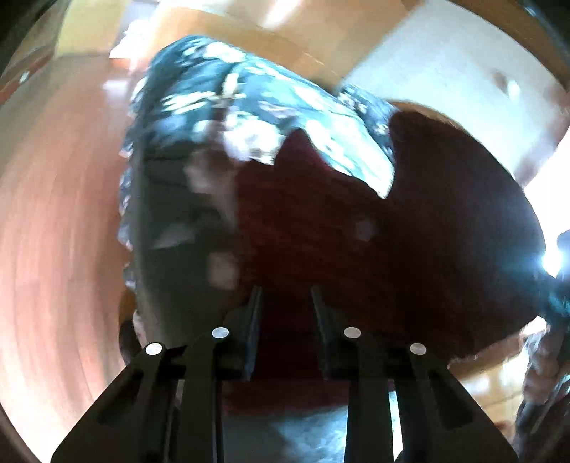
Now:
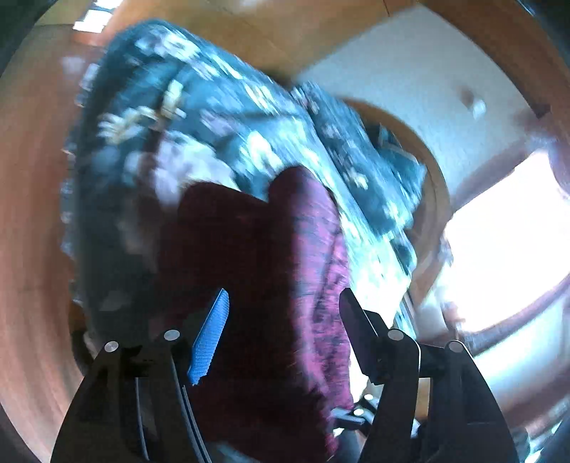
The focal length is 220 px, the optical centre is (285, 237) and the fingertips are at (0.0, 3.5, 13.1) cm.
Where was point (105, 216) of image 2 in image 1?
[173, 163]
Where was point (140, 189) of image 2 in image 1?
[210, 144]
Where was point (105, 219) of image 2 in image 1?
[172, 166]
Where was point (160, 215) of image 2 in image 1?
[230, 165]
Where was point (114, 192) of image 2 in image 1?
[182, 146]
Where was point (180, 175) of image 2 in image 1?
[246, 140]
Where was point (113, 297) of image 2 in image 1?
[172, 231]
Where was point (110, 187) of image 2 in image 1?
[178, 143]
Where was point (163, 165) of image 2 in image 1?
[230, 129]
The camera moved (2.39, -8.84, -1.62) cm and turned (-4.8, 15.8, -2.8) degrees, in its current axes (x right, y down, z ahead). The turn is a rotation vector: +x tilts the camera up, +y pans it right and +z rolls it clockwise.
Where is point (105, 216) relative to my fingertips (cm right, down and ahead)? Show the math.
Match in image 1: (173, 163)
Lens distortion: too large to triangulate
Depth by eye ≈ 19.1 cm
Right of the camera ≈ -20.8 cm
Down from the camera ≈ -2.5 cm
Offset = (right, down, depth) - fingertips = (-20.8, -2.5, 19.1) - (0.0, 3.5, 13.1) = (-20.8, -6.0, 6.0) cm
Between the fingers? no
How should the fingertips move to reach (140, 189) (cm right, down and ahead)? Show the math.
Match in image 1: (210, 144)
Lens distortion: significant, but it mostly cancels in the depth
Without the rotation = (210, 144) rotated by (4.8, -15.8, 2.8) degrees = (134, 99)
Disparity in y = 99 - 189 = -90 px
Pixels from centre = 99 - 237 = -138 px
Depth = (focal length * move down - pixels from centre * move ahead) / disparity = (220 * (-8.84) - (-138) * (-1.62)) / (-90) = (-1944.8 - 223.56) / (-90) = -2168.36 / (-90) = 24.1 cm
Right of the camera ≈ -19.2 cm
Down from the camera ≈ -6.4 cm
Offset = (right, down, depth) - fingertips = (-19.2, -6.4, 24.1) - (0.0, 3.5, 13.1) = (-19.2, -9.9, 11.0) cm
Between the fingers? no
